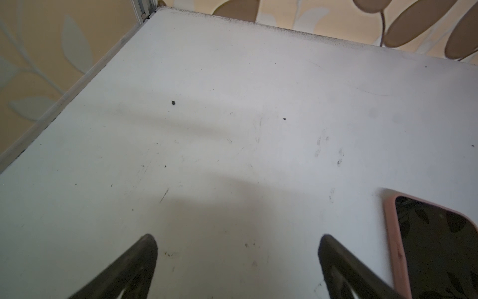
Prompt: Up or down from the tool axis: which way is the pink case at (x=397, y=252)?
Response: Move the gripper down.

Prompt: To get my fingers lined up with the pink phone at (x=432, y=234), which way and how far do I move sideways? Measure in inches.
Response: Something like 6.6 in right.

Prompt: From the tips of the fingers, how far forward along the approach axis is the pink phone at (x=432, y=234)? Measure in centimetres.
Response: 3.3 cm.

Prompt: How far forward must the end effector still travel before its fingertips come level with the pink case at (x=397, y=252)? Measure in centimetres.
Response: Roughly 2.3 cm ahead of the tips.

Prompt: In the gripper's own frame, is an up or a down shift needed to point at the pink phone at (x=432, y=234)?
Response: The gripper should go down.

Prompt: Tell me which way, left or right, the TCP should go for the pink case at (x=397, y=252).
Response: The pink case at (x=397, y=252)? right.

